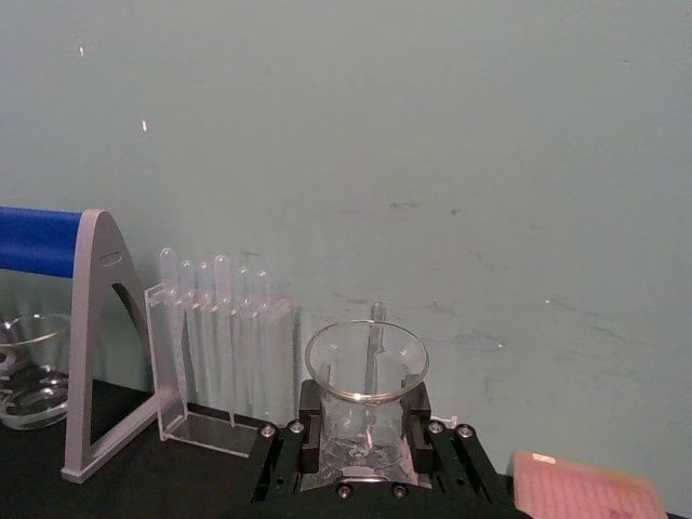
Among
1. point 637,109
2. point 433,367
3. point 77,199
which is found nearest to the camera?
point 637,109

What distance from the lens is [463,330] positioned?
16.82 inches

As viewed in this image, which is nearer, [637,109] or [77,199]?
[637,109]

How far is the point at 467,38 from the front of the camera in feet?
1.178

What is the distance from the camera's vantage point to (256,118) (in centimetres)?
43.9

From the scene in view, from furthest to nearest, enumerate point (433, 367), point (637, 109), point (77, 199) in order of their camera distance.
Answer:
1. point (77, 199)
2. point (433, 367)
3. point (637, 109)

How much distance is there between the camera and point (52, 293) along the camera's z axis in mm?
610

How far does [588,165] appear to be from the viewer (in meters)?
0.355

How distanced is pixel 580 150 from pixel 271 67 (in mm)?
294

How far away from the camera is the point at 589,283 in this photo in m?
0.378

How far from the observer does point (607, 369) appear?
0.393 metres

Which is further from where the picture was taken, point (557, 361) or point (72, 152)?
point (72, 152)

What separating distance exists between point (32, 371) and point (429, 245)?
48.6 centimetres

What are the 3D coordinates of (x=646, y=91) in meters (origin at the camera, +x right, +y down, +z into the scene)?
(0.237, -0.132, 0.330)

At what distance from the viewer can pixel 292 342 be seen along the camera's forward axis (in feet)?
1.584

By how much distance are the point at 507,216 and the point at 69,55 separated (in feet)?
1.713

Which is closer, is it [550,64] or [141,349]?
[550,64]

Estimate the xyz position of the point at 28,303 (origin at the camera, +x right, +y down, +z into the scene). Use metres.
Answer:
(-0.471, 0.065, 0.631)

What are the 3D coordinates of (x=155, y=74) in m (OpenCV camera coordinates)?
(-0.207, -0.204, 0.464)

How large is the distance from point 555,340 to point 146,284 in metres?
0.478

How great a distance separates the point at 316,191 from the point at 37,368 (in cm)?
39.9

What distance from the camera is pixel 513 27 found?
0.347 metres

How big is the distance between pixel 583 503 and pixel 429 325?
197 mm
